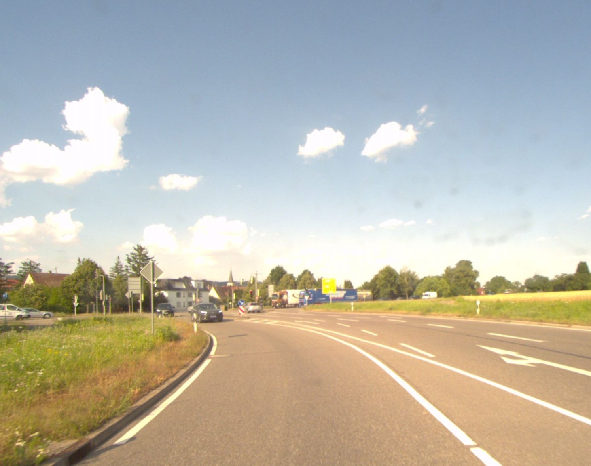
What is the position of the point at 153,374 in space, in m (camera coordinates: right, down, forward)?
(-2.90, 2.91, 7.58)

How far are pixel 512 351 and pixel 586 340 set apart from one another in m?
3.34

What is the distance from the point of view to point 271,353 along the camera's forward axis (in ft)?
38.8

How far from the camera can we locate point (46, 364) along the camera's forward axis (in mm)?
7559

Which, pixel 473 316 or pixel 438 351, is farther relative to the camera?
pixel 473 316

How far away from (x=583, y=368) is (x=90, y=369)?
9969 millimetres

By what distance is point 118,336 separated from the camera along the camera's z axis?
524 inches

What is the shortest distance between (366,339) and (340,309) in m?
28.5

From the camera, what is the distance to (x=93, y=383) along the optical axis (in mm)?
6739

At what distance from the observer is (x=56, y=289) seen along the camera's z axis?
3268 inches

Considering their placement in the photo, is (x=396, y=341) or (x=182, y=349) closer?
(x=182, y=349)

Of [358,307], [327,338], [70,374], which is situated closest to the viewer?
[70,374]

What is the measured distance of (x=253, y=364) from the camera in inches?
384

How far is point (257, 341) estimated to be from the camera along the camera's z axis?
1574cm

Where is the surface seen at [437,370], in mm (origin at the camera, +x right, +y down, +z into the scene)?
(3117, 2965, 7386)

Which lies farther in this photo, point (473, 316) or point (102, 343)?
point (473, 316)

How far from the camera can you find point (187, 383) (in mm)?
7885

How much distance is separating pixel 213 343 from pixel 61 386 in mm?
9515

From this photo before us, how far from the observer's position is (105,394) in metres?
6.09

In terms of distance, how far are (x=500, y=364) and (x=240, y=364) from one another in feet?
21.8

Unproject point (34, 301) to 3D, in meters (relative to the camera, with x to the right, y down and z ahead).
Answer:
(-44.34, 12.24, 67.84)

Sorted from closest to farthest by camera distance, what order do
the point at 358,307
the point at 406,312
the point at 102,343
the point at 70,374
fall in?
the point at 70,374, the point at 102,343, the point at 406,312, the point at 358,307

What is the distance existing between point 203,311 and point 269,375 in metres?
23.3
